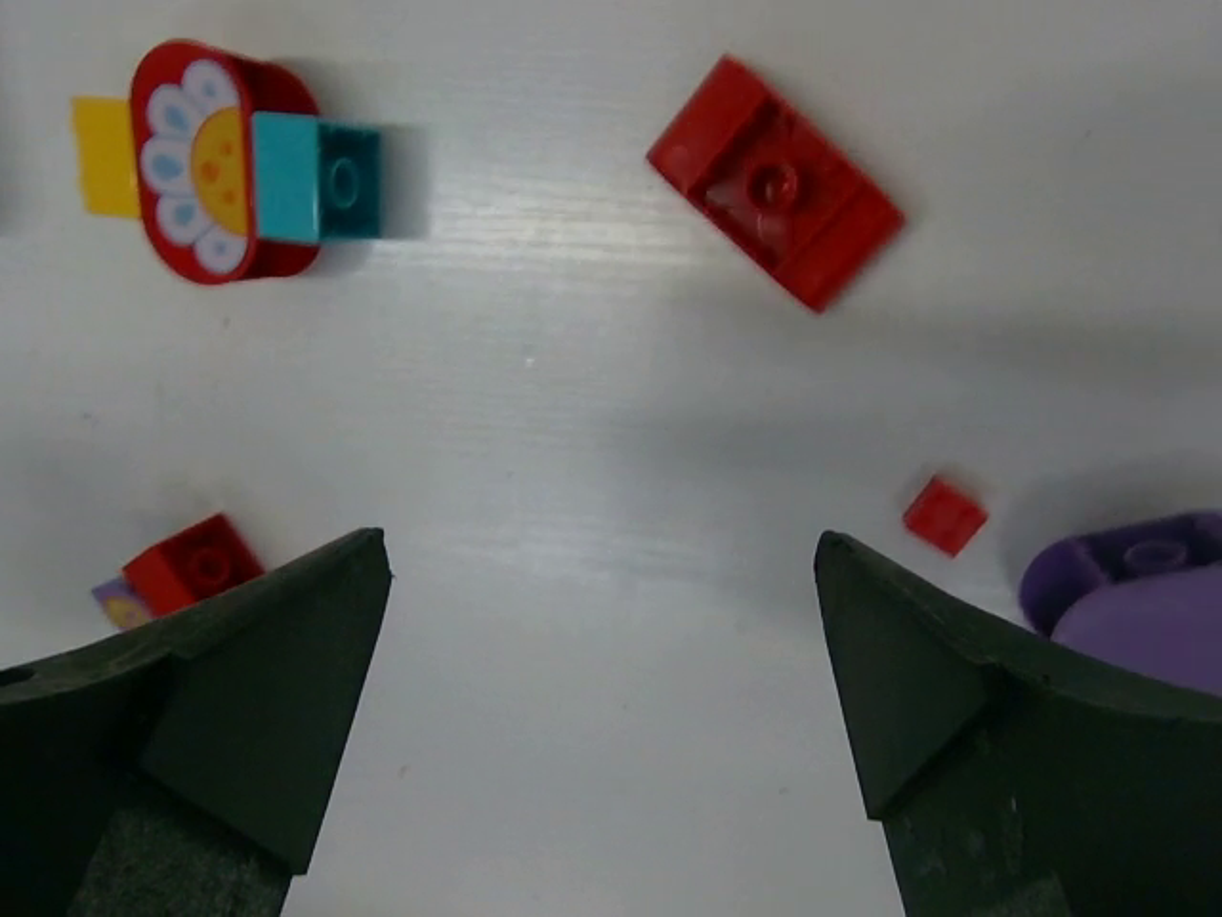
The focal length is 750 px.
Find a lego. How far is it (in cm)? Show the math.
Position in the image: (739, 153)
Edge pixels: (687, 106), (864, 266)
Span in pixels = √((864 - 687)² + (266 - 106)²) = 239 px
True span ≈ 5.8 cm
Distance = focal length × true span / span in pixels = 750 × 5.8 / 239 = 18.2 cm
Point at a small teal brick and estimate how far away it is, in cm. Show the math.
Position in the image: (316, 167)
Edge pixels: (254, 178), (379, 178)
Span in pixels = 379 - 254 = 125 px
True span ≈ 3.4 cm
Distance = focal length × true span / span in pixels = 750 × 3.4 / 125 = 20.4 cm
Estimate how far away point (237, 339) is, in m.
0.250
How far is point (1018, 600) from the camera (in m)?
0.214
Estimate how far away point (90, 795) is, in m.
0.068
